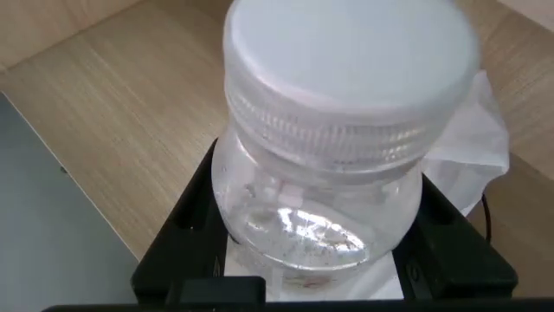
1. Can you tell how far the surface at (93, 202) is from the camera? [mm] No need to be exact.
345
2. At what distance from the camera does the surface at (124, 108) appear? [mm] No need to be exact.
396
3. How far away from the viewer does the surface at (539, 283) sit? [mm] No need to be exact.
333
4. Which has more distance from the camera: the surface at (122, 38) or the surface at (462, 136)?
surface at (122, 38)
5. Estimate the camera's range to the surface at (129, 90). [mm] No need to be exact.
407
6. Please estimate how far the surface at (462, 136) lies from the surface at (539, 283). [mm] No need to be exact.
244
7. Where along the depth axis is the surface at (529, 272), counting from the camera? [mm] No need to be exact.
337
